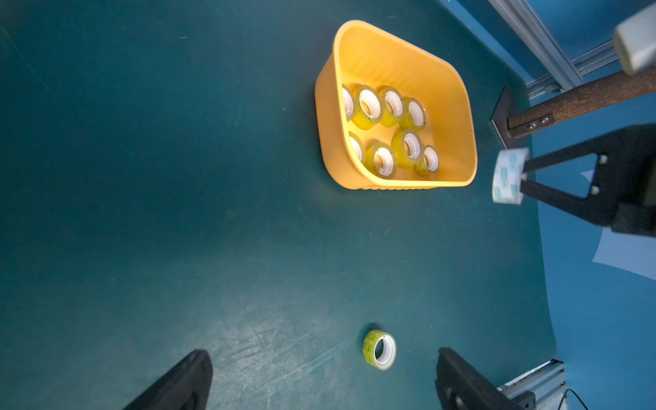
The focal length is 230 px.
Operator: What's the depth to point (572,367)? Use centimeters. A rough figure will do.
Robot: About 55 centimeters from the camera.
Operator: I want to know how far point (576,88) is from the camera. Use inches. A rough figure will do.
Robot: The depth is 18 inches.
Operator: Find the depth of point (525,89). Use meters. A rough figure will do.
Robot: 0.63 meters from the camera.
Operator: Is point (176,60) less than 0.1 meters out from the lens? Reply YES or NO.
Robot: NO
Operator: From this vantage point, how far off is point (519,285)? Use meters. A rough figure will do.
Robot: Roughly 0.50 meters.
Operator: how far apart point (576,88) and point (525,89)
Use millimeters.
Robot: It comes to 188 millimeters.
